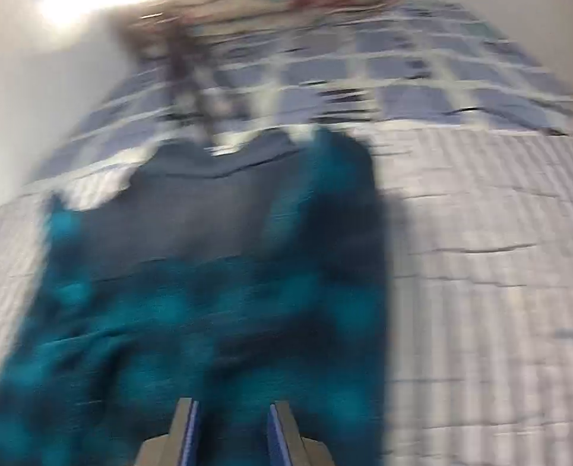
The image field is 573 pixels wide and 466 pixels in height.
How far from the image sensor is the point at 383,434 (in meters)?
0.184

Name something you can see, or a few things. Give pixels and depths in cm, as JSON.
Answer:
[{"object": "blue checked cover", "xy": [389, 72], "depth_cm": 54.3}]

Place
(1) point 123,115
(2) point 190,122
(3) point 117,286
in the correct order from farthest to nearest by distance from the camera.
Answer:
(1) point 123,115 → (2) point 190,122 → (3) point 117,286

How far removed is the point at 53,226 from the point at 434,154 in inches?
15.11

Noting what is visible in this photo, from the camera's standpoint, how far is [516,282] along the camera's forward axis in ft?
0.782

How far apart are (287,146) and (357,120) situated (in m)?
0.127

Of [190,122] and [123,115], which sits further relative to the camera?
[123,115]

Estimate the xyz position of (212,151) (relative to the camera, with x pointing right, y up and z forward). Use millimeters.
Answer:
(-80, 93, 397)

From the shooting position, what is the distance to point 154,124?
55.6cm

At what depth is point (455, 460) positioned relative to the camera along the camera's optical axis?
16.4cm

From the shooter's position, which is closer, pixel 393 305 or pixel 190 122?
pixel 393 305

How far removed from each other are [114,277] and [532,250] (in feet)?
1.153

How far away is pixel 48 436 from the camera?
6.60 inches

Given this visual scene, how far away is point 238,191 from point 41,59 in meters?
0.646

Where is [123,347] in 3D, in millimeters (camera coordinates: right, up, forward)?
(-110, -75, 219)

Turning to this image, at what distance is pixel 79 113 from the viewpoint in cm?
72.1

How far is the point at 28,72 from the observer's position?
0.561 meters

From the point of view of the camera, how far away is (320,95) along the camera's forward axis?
0.508m
